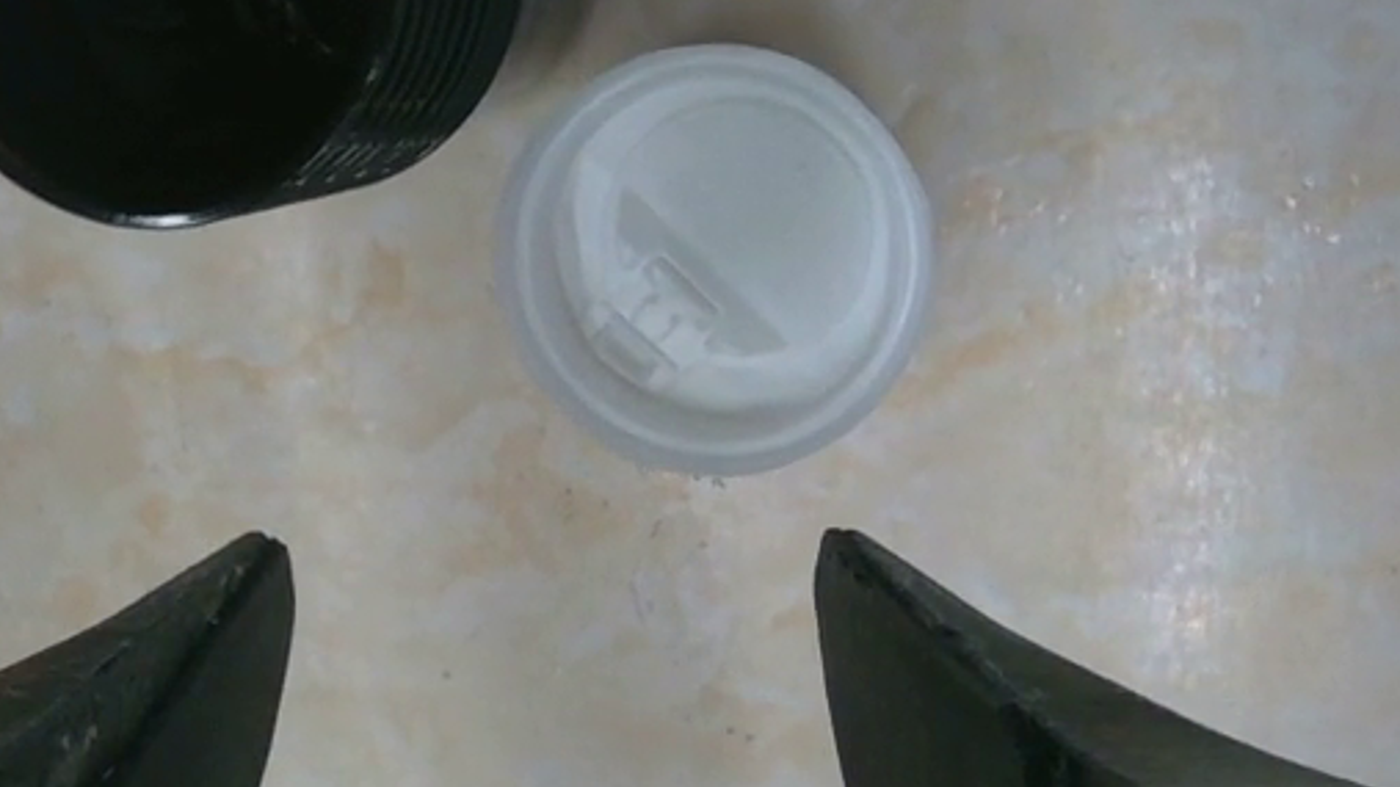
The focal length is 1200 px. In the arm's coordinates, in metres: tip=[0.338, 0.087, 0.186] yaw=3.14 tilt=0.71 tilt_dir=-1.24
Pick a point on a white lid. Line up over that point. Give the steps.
White lid: at (711, 260)
Spot straight below the gripper: (713, 377)
Gap right in the picture ≈ -0.001 m
Gap up in the picture ≈ 0.026 m
Picture right, in the arm's axes = (cos(yaw), sin(yaw)) = (cos(3.14), sin(3.14)) = (-1.000, 0.002)
Picture up, in the arm's axes = (-sin(yaw), cos(yaw)) = (-0.002, -1.000)
Move = gap right * picture right + gap up * picture up = -0.001 * (-1.000, 0.002) + 0.026 * (-0.002, -1.000) = (0.001, -0.026) m
Target = tip + move = (0.338, 0.087) + (0.001, -0.026) = (0.339, 0.061) m
Distance to move = sqrt(0.001^2 + (-0.026)^2) = 0.026 m
Lined up already (within 0.02 m)? 0.026 >= 0.02, so no
